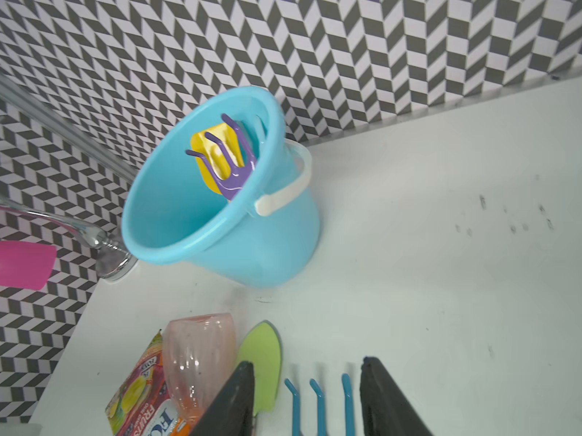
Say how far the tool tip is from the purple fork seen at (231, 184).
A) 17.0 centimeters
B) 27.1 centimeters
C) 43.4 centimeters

B) 27.1 centimeters

